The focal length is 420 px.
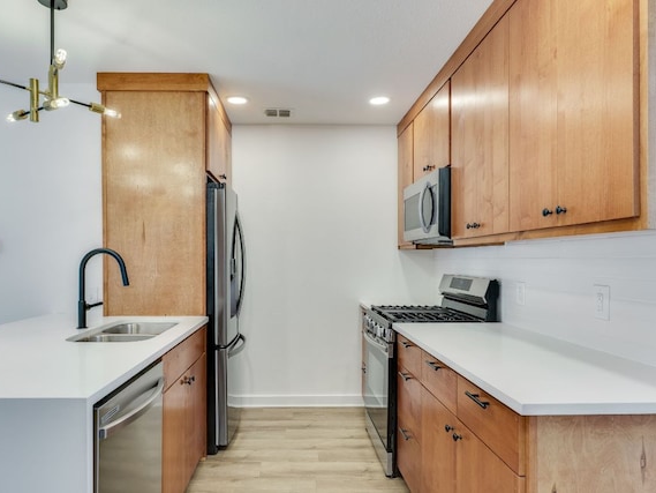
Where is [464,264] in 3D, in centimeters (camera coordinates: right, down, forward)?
(96, 13, 302)

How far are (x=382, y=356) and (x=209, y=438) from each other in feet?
3.97

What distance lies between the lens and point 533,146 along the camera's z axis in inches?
61.5

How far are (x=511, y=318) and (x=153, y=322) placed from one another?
2010 millimetres

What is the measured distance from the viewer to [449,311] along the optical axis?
2956mm

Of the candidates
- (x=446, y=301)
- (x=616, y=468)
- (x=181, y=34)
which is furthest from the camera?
(x=446, y=301)

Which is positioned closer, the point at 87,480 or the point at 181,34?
the point at 87,480

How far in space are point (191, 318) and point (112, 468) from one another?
4.09 ft

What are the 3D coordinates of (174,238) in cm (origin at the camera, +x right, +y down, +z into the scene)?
(-94, -5, 257)

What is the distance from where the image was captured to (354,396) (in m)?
3.56

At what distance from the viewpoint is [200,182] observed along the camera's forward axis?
2572mm

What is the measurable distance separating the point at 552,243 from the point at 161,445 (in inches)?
76.1

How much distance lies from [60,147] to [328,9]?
6.32ft

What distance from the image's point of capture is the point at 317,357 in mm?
3567

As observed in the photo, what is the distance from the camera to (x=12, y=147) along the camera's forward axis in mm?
2644

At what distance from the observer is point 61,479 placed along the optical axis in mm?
1163

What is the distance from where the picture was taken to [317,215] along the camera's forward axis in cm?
358

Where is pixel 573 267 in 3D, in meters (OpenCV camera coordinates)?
(1.04, 0.09, 1.82)

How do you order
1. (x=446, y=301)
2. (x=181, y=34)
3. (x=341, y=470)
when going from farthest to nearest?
(x=446, y=301)
(x=341, y=470)
(x=181, y=34)

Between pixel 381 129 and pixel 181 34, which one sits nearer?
pixel 181 34

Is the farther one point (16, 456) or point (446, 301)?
point (446, 301)

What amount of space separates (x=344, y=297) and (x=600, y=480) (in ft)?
8.27

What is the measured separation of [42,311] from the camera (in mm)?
2651
